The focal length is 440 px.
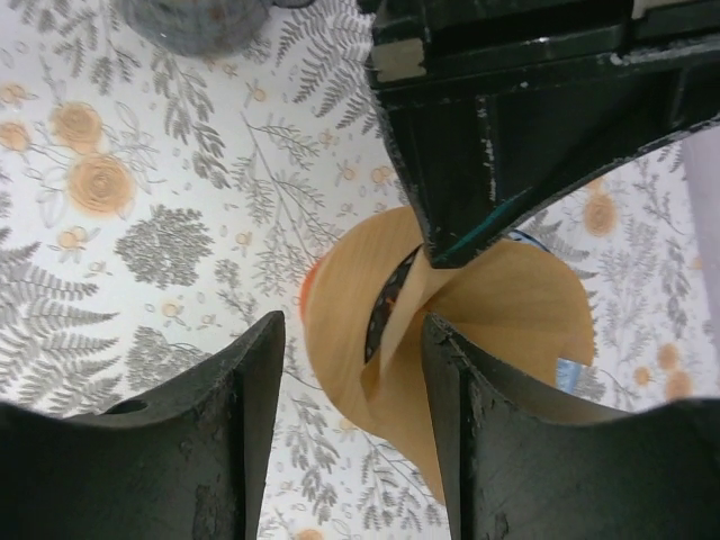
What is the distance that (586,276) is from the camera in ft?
1.387

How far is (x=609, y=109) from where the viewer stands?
0.104 m

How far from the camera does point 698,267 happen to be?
0.465 metres

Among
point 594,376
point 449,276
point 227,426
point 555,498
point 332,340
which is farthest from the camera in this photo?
point 594,376

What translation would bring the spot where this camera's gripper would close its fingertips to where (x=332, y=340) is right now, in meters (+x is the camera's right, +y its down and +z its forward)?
(-0.010, 0.014, 0.055)

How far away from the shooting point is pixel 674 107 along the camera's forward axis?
9.4 cm

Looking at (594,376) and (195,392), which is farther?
(594,376)

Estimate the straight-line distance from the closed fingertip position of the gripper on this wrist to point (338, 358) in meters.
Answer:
0.061

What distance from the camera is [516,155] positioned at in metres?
0.118

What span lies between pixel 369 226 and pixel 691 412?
7.05 inches

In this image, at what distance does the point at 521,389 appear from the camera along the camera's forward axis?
0.083m

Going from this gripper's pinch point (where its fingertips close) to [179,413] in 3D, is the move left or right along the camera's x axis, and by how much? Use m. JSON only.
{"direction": "left", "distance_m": 0.026}

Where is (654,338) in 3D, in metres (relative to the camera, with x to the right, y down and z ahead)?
(0.307, 0.069, 0.453)

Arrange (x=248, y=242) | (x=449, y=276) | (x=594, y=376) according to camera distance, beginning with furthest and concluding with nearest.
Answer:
(x=594, y=376)
(x=248, y=242)
(x=449, y=276)

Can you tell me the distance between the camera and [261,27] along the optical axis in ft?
1.056

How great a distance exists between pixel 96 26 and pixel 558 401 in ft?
1.165

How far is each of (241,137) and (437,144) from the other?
242mm

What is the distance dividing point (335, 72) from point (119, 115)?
159 millimetres

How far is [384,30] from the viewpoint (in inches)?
3.12

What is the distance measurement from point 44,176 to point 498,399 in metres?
0.326

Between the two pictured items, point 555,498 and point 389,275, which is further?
point 389,275

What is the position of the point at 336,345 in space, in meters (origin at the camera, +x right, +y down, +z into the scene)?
(-0.010, 0.035, 0.205)

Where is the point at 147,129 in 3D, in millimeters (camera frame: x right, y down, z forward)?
(-147, -99, 305)

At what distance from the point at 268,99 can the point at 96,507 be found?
1.065ft

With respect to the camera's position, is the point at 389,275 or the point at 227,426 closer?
the point at 227,426

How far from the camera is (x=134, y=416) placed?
0.067 metres

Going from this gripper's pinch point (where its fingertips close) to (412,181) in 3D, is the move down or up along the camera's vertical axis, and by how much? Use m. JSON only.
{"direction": "up", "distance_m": 0.043}
